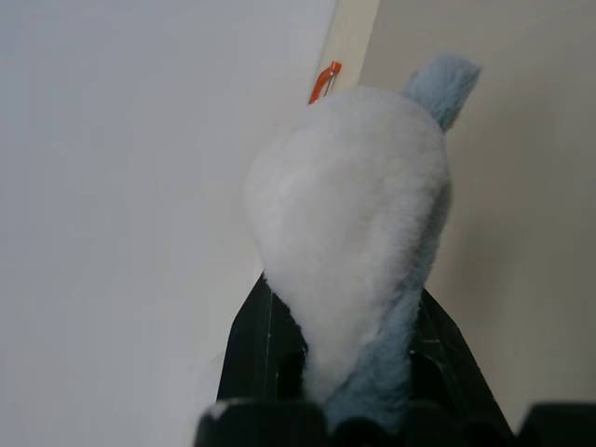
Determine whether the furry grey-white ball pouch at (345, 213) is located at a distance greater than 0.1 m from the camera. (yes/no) no
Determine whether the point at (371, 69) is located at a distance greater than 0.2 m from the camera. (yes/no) yes
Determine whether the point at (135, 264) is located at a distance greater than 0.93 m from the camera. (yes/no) no
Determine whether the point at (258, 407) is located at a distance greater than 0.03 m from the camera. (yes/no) yes
